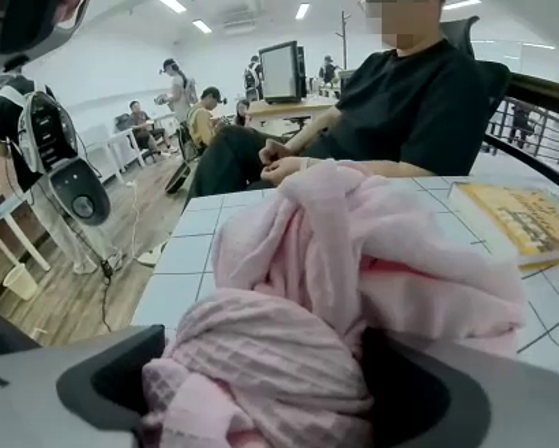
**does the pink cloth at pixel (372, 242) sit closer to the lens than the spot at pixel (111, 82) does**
yep

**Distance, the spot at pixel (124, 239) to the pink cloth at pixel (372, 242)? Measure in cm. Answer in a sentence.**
The pink cloth at pixel (372, 242) lies at a distance from the spot at pixel (124, 239) of about 201.3cm.

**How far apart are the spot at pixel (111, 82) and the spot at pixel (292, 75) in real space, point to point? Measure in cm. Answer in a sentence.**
Going straight from the spot at pixel (111, 82) to the spot at pixel (292, 75) covers 373.7cm.

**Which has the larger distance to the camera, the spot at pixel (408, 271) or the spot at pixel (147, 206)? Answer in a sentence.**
Of the spot at pixel (408, 271) and the spot at pixel (147, 206), the one sitting further away is the spot at pixel (147, 206).

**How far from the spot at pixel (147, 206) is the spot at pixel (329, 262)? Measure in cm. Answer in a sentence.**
Going straight from the spot at pixel (329, 262) to the spot at pixel (147, 206) covers 239.9cm.

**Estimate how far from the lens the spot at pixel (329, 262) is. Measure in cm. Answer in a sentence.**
Measured from the camera, the spot at pixel (329, 262) is 8.1cm away.

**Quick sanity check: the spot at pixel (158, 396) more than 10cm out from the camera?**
nope

